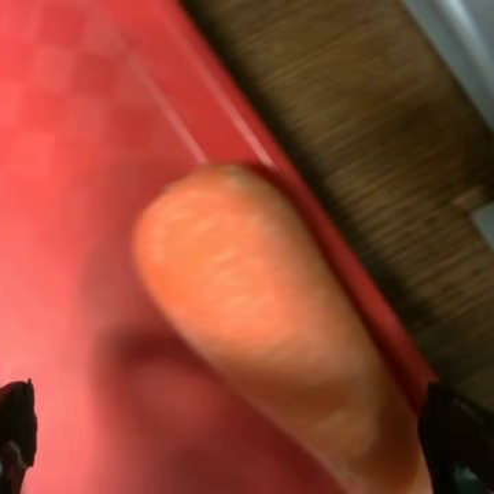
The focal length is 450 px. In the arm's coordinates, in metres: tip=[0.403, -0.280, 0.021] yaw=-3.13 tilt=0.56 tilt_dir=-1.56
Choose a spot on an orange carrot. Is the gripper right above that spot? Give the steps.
Orange carrot: at (240, 281)
Where the gripper would land: (227, 382)
Error right in the image ≈ 0.002 m
Error up in the image ≈ 0.027 m
Image right, in the arm's axes = (cos(yaw), sin(yaw)) = (cos(-3.13), sin(-3.13)) = (-1.000, -0.012)
Image up, in the arm's axes = (-sin(yaw), cos(yaw)) = (0.012, -1.000)
Move = error right * image right + error up * image up = 0.002 * (-1.000, -0.012) + 0.027 * (0.012, -1.000) = (-0.002, -0.027) m
New position = tip + move = (0.403, -0.280) + (-0.002, -0.027) = (0.401, -0.307) m
Length of the move = sqrt((-0.002)^2 + (-0.027)^2) = 0.027 m
Lined up (within 0.02 m)? 0.027 >= 0.02, so no
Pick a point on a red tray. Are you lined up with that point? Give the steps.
Red tray: at (3, 117)
Where the gripper would land: (227, 382)
Error right in the image ≈ -0.064 m
Error up in the image ≈ 0.073 m
Image right, in the arm's axes = (cos(yaw), sin(yaw)) = (cos(-3.13), sin(-3.13)) = (-1.000, -0.012)
Image up, in the arm's axes = (-sin(yaw), cos(yaw)) = (0.012, -1.000)
Move = error right * image right + error up * image up = -0.064 * (-1.000, -0.012) + 0.073 * (0.012, -1.000) = (0.065, -0.072) m
New position = tip + move = (0.403, -0.280) + (0.065, -0.072) = (0.468, -0.352) m
Length of the move = sqrt(0.065^2 + (-0.072)^2) = 0.097 m
Lined up (within 0.02 m)? 0.097 >= 0.02, so no
